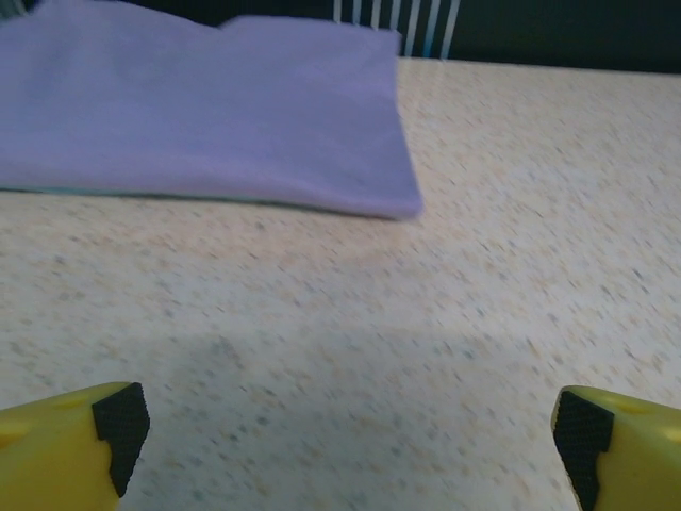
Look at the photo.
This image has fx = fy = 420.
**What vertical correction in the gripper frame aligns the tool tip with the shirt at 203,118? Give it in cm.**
Up by 3.4 centimetres.

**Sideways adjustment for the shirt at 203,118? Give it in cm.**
Left by 8.6 centimetres.

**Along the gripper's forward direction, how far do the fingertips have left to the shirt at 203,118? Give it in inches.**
Roughly 7.3 inches.

